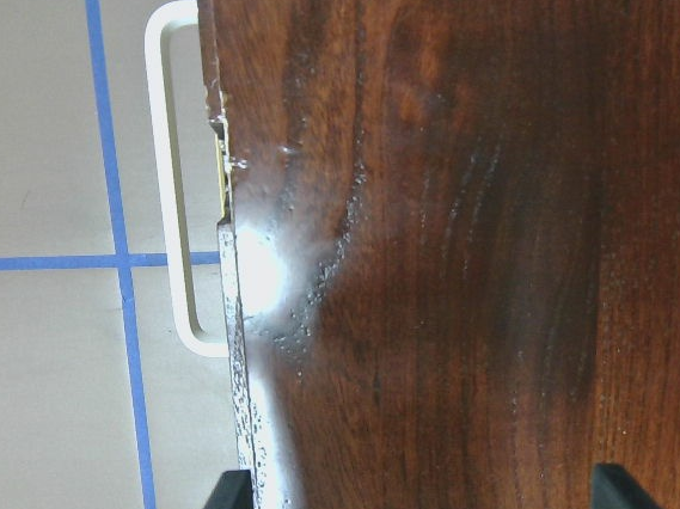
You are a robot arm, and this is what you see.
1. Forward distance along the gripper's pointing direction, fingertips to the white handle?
Still 11 cm.
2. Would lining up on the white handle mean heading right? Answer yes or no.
no
